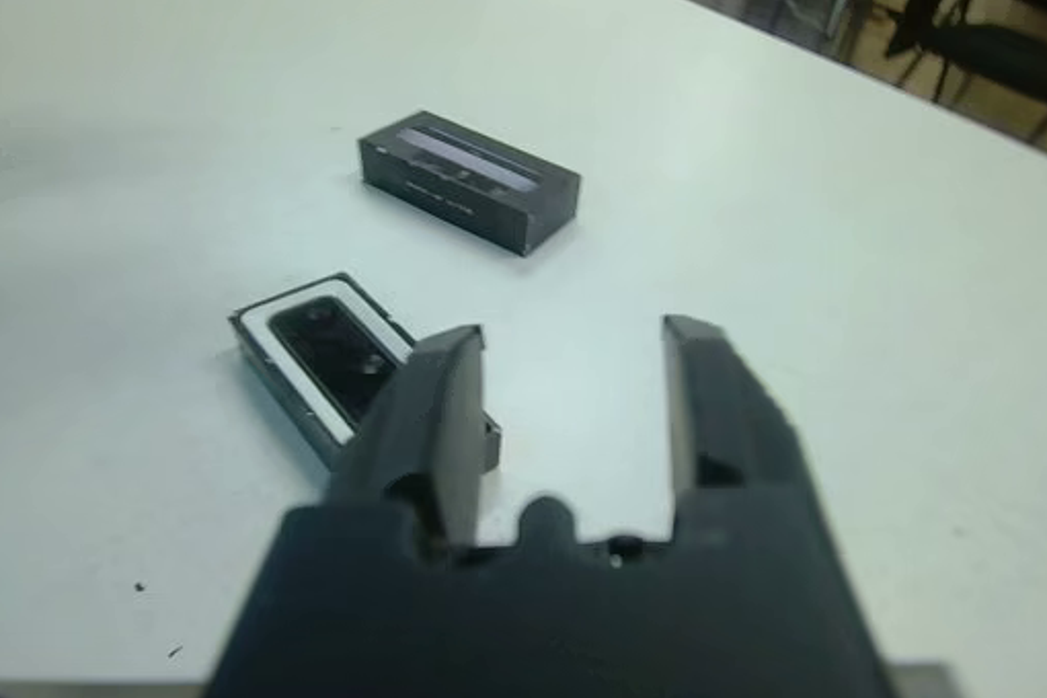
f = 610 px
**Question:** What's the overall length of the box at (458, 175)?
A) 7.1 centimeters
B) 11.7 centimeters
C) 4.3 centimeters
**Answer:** B

